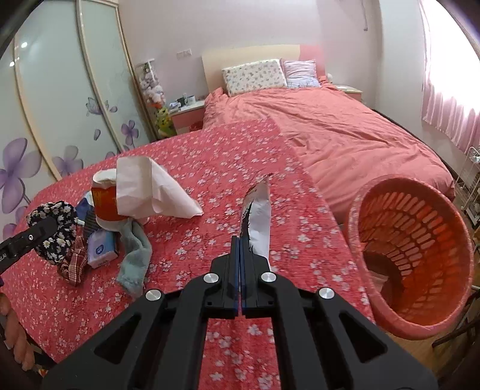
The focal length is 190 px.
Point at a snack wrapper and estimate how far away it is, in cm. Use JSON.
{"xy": [258, 219], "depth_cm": 11.8}
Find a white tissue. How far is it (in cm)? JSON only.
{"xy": [150, 192], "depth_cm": 19.8}
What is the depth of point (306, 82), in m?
1.678
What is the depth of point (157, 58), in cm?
156.2
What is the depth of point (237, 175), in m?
0.295
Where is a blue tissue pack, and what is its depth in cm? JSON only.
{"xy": [100, 249], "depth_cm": 19.3}
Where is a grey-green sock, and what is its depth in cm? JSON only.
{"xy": [135, 258], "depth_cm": 17.2}
